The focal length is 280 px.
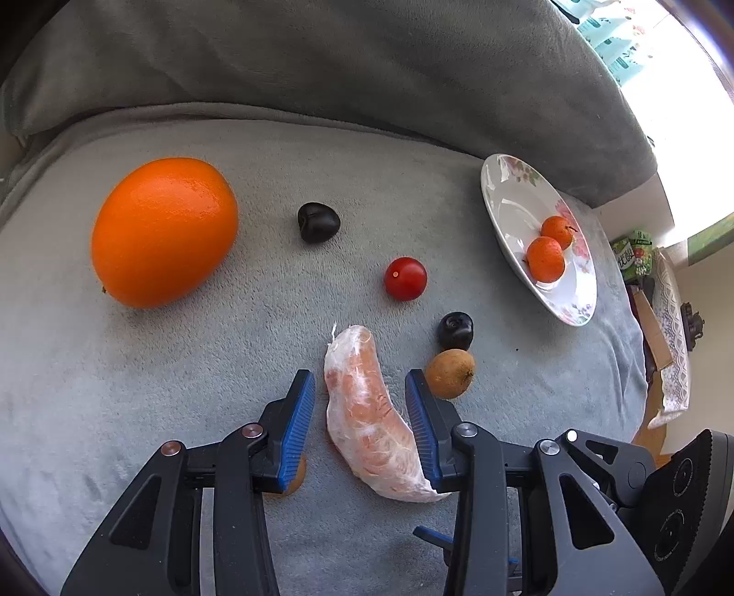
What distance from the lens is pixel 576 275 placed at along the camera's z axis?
0.773ft

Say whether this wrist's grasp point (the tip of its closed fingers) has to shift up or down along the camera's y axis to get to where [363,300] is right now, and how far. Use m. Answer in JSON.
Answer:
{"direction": "up", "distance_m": 0.037}

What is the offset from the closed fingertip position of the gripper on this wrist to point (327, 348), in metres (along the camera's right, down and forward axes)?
(-0.017, -0.012, 0.012)

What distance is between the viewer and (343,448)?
11.8 cm

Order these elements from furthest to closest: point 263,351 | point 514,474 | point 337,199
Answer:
point 337,199, point 263,351, point 514,474

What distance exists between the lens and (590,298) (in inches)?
8.54

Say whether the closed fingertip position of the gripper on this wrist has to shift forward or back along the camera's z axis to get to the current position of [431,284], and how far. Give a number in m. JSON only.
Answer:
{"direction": "forward", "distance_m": 0.049}

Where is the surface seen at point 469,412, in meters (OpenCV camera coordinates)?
(0.068, 0.068, 0.160)

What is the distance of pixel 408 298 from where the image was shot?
16.0cm

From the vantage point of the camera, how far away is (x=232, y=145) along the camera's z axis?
6.26 inches

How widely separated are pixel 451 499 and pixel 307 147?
0.255m

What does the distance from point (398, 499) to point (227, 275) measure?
0.476 feet

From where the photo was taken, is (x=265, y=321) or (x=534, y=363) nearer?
(x=265, y=321)

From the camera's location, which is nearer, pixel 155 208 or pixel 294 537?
pixel 155 208

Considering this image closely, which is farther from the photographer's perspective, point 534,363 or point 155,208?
point 534,363

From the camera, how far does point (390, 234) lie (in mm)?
180

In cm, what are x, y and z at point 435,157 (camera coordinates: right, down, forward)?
(6.8, -13.6, 22.9)

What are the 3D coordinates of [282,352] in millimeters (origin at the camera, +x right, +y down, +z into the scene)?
(-39, 24, 134)

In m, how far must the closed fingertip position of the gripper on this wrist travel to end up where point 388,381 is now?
0.025

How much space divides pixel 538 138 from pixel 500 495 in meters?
0.329

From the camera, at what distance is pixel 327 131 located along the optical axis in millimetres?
192

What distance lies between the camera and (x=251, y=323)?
5.24 inches

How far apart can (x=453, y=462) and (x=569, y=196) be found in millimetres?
473

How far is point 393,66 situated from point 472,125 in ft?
0.348

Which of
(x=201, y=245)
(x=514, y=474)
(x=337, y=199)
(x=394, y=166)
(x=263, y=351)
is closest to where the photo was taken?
(x=514, y=474)

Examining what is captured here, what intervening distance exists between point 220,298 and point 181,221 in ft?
0.164

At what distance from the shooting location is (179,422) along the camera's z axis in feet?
0.343
